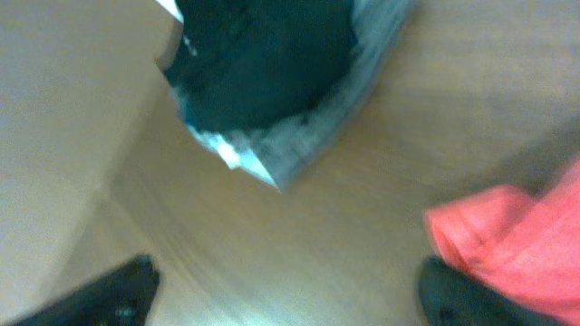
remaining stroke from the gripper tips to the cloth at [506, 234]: 7.2 centimeters
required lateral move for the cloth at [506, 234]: right
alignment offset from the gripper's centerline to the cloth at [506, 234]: right 13.3 centimeters, down 4.2 centimeters
